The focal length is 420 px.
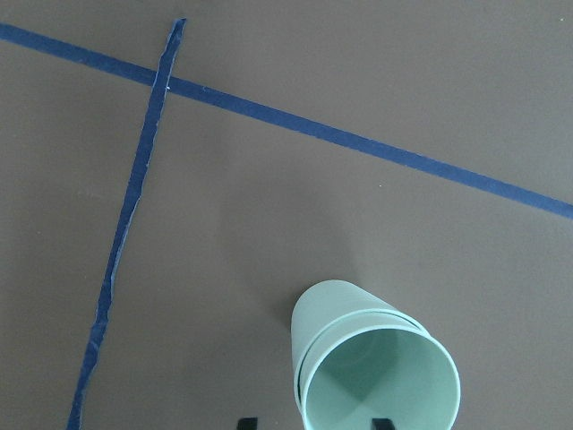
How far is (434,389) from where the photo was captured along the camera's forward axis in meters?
0.22

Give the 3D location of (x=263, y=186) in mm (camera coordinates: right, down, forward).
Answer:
(-15, -20, 273)

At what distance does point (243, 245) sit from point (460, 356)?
0.18m

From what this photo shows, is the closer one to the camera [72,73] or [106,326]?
[72,73]

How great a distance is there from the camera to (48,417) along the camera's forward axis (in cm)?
28.0

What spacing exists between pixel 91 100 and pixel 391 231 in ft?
0.69

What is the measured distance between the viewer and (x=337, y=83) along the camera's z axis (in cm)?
26.8

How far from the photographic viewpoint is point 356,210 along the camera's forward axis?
28.1 cm

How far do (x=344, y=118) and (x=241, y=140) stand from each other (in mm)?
68

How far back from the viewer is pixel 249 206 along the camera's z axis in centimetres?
27.4

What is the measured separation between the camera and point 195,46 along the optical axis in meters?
0.26

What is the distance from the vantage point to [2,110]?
0.25 metres

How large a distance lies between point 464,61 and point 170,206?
0.703ft

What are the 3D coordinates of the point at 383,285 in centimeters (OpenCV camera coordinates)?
(6.7, 4.7, 29.0)

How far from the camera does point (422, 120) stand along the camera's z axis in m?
0.28

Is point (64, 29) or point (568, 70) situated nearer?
point (64, 29)

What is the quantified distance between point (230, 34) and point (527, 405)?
34.0cm

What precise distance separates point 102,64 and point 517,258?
0.31 meters

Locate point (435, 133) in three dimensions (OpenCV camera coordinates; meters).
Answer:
(0.099, -0.056, 0.279)

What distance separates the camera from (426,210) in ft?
0.94
